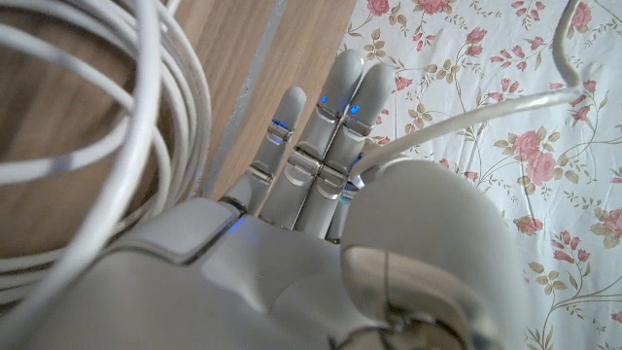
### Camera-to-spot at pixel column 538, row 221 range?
422 millimeters

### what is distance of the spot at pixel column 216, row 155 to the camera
207 millimeters

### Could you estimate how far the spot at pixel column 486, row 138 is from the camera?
445 millimeters

